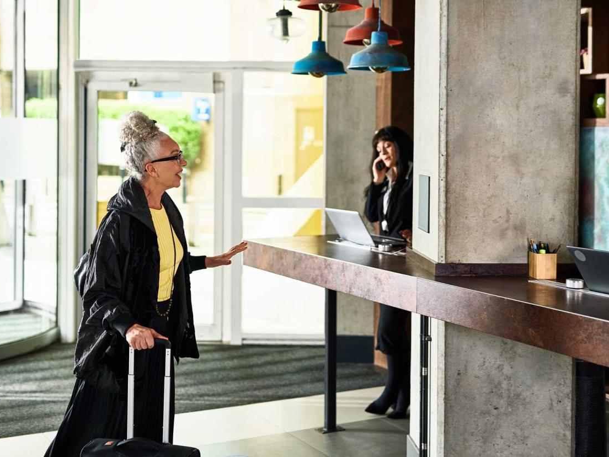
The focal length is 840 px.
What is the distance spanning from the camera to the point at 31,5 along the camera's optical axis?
6424 mm

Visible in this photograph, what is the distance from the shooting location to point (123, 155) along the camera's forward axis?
3.25m

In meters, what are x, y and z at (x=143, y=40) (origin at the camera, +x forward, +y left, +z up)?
(6.76, 1.30, 1.52)

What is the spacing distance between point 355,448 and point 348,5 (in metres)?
2.22

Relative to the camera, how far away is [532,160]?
344 centimetres

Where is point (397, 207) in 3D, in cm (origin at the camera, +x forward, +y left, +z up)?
(494, -55, 12)

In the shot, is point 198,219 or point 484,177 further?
point 198,219

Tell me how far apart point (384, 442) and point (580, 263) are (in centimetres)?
187

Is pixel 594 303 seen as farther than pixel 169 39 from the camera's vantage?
No

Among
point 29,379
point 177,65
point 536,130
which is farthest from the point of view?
point 177,65

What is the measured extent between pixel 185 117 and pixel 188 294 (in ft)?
12.3

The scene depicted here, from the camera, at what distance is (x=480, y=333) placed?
134 inches

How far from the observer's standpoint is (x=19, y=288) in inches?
253

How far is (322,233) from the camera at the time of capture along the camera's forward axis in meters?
6.56

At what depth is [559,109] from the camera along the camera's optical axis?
3435 mm

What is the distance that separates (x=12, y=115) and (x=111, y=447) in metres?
4.26

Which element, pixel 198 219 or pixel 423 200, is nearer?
pixel 423 200

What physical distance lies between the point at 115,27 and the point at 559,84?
4306mm

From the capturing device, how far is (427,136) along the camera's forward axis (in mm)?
3634

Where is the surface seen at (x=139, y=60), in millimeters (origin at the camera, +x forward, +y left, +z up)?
(6764, 1330, 1353)

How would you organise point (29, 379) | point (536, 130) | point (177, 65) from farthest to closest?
point (177, 65), point (29, 379), point (536, 130)

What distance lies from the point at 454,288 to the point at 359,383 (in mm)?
2797

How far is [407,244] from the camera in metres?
4.49
